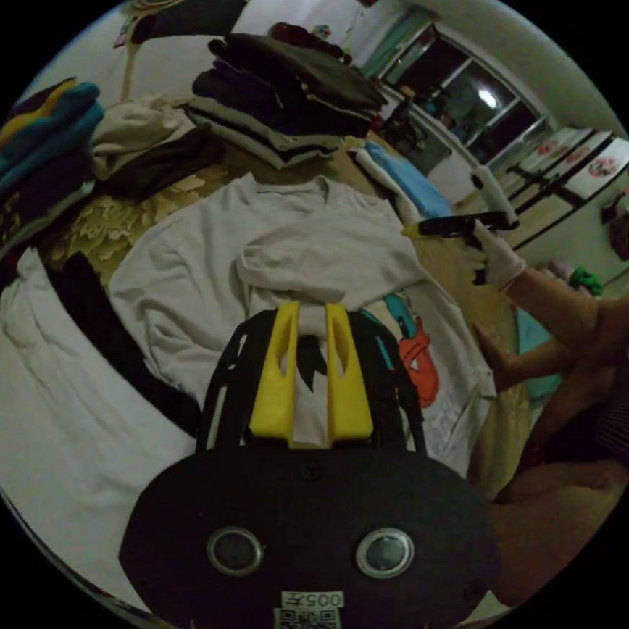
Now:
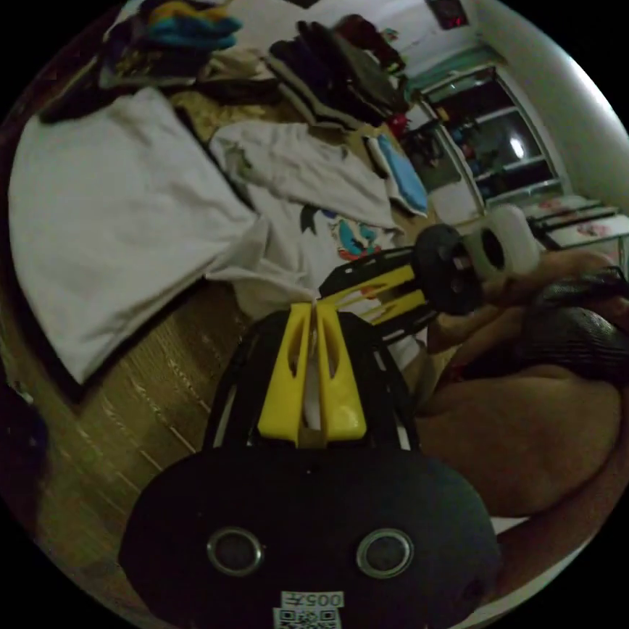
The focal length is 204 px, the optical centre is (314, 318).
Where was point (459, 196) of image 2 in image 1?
[457, 170]
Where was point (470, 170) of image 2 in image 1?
[457, 139]
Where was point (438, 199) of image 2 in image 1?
[437, 180]
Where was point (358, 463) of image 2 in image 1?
on the gripper
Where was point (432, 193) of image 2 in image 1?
[429, 176]
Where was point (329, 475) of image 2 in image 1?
on the gripper
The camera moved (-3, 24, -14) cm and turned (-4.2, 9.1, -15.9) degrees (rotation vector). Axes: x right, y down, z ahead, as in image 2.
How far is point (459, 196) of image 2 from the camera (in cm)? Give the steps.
In image 1: (457, 170)
Lens distortion: too large to triangulate
Depth by eye ≈ 268.6 cm
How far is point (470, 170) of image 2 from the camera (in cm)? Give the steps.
In image 1: (457, 139)
Lens distortion: too large to triangulate
Depth by eye ≈ 226.2 cm
